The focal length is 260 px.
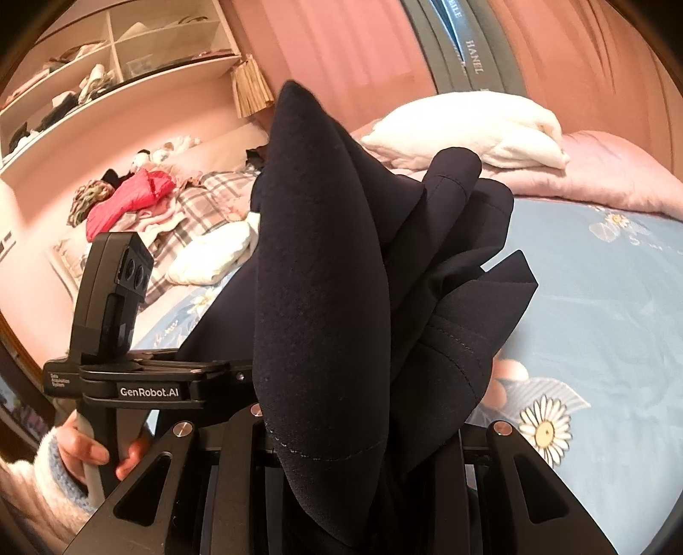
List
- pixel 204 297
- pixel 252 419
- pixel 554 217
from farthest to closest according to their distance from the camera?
1. pixel 204 297
2. pixel 554 217
3. pixel 252 419

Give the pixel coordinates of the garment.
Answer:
(325,278)

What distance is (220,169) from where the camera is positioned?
1089 mm

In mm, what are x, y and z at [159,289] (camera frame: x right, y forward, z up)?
(-579, 701, 11)

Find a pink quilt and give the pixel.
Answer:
(606, 171)

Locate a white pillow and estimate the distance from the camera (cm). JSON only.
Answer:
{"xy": [470, 124], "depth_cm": 43.4}

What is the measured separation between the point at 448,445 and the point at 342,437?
3.4 centimetres

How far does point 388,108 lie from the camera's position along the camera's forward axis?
104.7cm

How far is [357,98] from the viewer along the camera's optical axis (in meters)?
1.072

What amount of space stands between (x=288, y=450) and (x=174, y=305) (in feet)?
2.336

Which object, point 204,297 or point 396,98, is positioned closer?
point 204,297

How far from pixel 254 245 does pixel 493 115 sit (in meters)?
0.693

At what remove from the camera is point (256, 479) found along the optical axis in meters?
0.052

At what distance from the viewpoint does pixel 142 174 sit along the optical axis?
681mm

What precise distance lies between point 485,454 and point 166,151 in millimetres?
1566

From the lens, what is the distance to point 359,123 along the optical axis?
116.8 cm

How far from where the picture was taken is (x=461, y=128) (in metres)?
0.450

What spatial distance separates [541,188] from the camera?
405mm

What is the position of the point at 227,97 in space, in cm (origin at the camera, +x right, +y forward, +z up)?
(-70.6, 120.6, 122.2)

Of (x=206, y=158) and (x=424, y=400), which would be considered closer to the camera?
(x=424, y=400)
